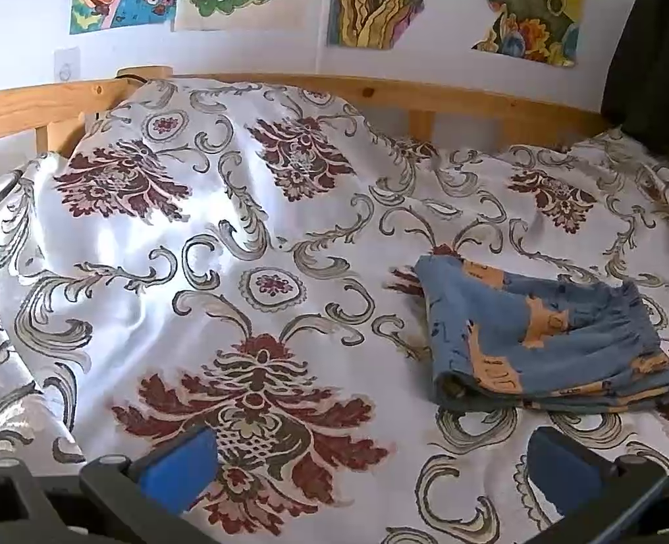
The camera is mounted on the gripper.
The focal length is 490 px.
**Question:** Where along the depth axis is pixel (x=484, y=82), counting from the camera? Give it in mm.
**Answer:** 914 mm

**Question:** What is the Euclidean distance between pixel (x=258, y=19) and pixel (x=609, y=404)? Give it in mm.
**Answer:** 884 mm

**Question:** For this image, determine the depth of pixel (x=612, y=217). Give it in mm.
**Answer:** 611 mm

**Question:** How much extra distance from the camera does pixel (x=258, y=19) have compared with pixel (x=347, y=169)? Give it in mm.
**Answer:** 208 mm

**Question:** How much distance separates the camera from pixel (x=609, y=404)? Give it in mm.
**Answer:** 308 mm

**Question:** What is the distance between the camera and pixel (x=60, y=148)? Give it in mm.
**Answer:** 590 mm

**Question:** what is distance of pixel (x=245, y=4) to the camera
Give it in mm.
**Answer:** 848 mm

